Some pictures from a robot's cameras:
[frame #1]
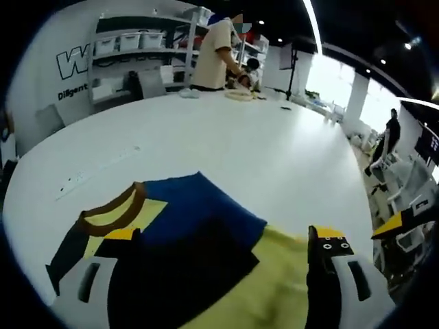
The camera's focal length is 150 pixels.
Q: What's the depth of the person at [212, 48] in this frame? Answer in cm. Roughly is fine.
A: 92
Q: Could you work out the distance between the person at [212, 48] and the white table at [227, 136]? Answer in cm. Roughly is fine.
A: 102
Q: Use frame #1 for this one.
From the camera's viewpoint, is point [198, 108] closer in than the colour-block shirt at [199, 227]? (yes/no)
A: No.
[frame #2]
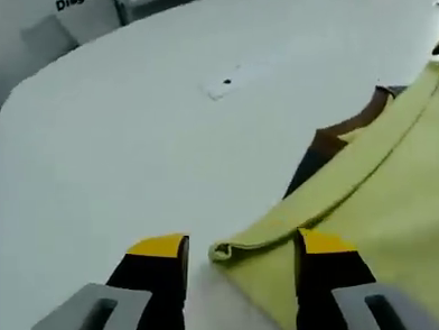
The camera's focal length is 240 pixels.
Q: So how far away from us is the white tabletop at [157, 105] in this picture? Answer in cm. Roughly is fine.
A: 28
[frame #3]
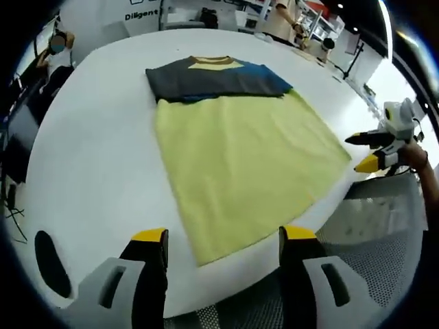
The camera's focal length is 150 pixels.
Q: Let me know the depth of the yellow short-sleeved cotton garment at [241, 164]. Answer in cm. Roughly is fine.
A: 20
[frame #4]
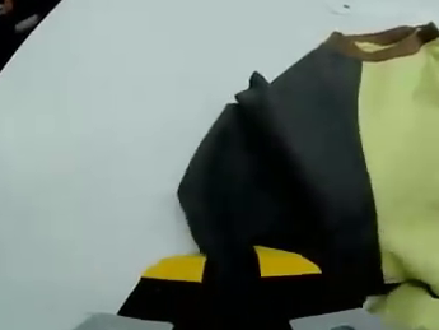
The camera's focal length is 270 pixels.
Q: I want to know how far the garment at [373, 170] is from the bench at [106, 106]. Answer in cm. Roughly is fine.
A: 20
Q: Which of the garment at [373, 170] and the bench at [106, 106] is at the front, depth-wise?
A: garment
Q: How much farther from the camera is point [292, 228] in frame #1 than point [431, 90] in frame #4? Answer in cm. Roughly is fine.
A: 3
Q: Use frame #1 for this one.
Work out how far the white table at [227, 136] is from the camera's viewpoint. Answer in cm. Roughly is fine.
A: 42
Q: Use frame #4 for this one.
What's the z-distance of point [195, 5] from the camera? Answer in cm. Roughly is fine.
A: 31
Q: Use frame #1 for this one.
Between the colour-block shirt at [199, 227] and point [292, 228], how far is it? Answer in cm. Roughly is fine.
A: 14
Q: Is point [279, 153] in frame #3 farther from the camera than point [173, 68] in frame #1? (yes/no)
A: No.
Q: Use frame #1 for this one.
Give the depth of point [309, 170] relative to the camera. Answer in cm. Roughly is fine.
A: 34
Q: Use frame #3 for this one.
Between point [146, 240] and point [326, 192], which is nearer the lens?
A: point [146, 240]
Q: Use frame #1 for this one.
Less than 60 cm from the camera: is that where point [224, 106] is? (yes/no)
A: No.
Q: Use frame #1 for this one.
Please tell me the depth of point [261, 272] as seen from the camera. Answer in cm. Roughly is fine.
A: 14
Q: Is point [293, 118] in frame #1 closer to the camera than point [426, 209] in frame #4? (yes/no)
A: No.
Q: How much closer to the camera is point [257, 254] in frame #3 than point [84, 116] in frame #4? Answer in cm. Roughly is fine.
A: 6
